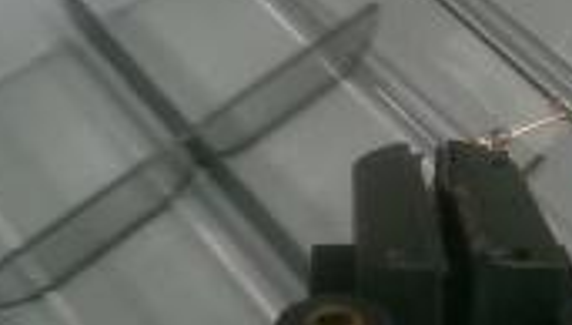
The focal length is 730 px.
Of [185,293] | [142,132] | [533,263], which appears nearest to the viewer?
[533,263]

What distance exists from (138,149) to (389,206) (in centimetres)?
12.3

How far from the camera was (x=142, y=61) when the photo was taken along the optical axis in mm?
210

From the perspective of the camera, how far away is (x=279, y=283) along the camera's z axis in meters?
0.181

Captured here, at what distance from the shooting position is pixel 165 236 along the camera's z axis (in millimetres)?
188

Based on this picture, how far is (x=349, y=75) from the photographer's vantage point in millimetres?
205

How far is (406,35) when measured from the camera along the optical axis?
0.211 meters

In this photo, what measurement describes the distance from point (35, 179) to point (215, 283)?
56 millimetres

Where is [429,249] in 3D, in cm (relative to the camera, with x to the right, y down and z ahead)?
(1.6, 1.0, 7.9)

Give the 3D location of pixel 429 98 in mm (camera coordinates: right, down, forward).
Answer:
(41, -18, 202)

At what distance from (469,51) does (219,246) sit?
9.1 centimetres

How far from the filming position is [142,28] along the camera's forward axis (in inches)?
8.45

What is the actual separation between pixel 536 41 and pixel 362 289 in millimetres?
157

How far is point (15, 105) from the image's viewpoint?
0.206 meters

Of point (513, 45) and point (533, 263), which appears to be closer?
point (533, 263)

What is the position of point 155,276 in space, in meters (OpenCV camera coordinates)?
(-0.031, 0.028, 0.183)

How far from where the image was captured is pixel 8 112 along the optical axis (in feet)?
0.675

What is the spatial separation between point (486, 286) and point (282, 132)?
0.419 ft

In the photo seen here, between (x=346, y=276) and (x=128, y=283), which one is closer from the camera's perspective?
(x=346, y=276)

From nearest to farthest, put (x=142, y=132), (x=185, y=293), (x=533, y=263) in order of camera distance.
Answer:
1. (x=533, y=263)
2. (x=185, y=293)
3. (x=142, y=132)

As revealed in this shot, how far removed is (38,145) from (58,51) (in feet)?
0.095

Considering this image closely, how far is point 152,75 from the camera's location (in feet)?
0.681

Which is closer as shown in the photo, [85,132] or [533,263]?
[533,263]
